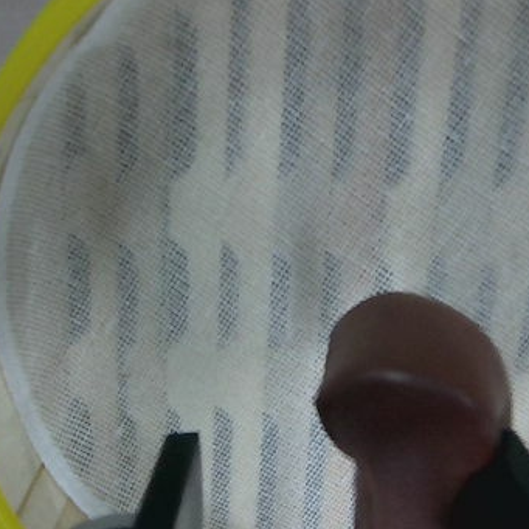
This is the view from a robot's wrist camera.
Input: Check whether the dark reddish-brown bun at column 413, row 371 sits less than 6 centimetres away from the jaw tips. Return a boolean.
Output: true
